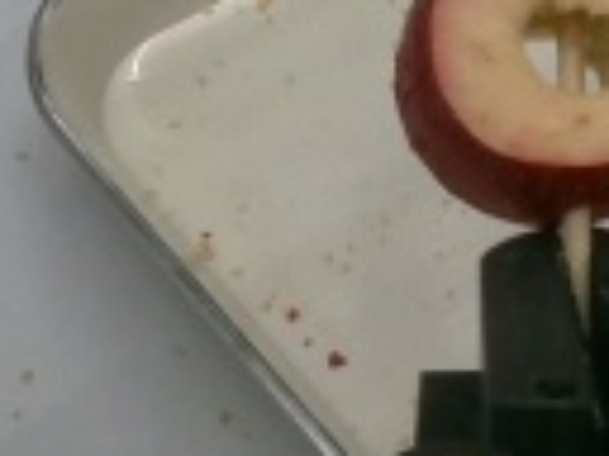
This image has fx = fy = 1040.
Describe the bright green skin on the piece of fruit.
The skin on the fruit is dark red, not bright green.
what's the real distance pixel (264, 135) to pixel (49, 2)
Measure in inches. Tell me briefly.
Measured point to point, pixel (264, 135) and pixel (49, 2) are 1.6 inches apart.
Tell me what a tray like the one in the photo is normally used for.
A tray like this is normally used for holding or carrying food and other items.
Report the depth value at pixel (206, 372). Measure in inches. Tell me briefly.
The camera sees pixel (206, 372) at a depth of 6.5 inches.
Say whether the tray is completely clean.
No, there are small crumbs and specks scattered on the tray.
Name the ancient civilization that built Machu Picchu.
Machu Picchu was built by the Inca civilization.
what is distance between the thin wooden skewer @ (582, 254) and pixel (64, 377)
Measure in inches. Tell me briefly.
The distance separating the thin wooden skewer @ (582, 254) and pixel (64, 377) is roughly 3.8 inches.
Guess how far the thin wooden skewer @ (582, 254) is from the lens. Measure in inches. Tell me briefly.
From the viewpoint of this photo, the thin wooden skewer @ (582, 254) is 3.8 inches away.
